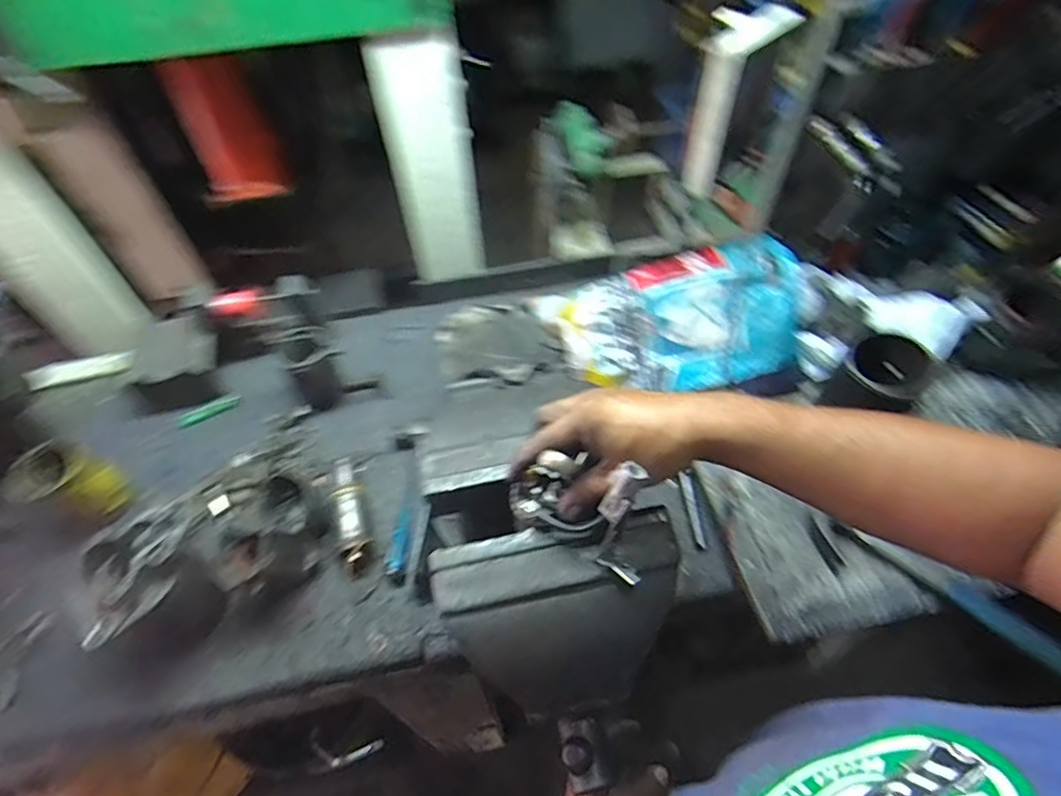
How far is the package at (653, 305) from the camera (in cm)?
80.9
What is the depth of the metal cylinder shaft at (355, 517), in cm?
74.8
